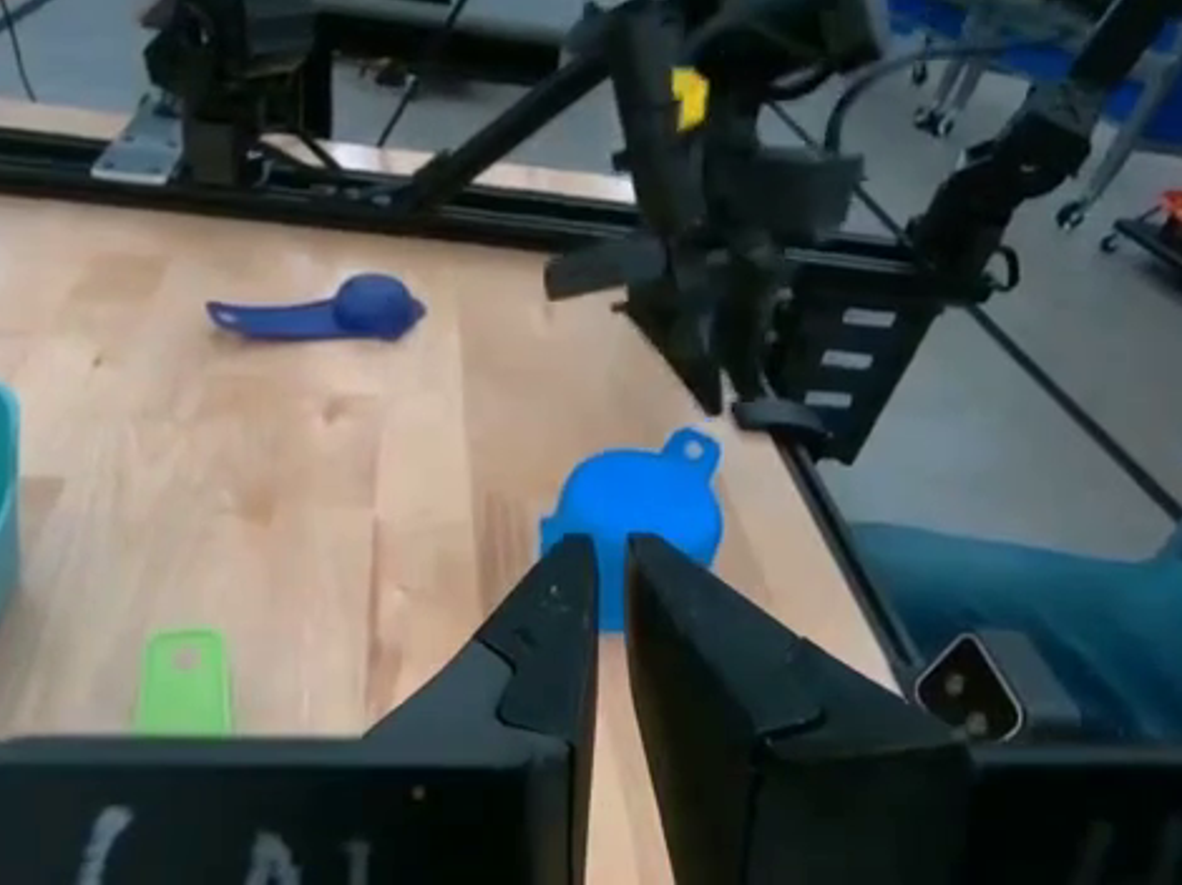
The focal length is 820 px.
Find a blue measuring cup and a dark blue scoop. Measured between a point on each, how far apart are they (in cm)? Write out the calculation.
Blue measuring cup: at (632, 491), depth ≈ 35.5 cm
Dark blue scoop: at (375, 310), depth ≈ 49.4 cm
Difference across the image ≈ 17.1 cm
Depth difference = 49.4 - 35.5 = 13.9 cm
Total distance = sqrt(difference across the image^2 + depth difference^2) = sqrt(17.1^2 + 13.9^2) = 22.0 cm
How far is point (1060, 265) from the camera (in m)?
3.228
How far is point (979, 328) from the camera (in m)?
2.659
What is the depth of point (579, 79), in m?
0.544
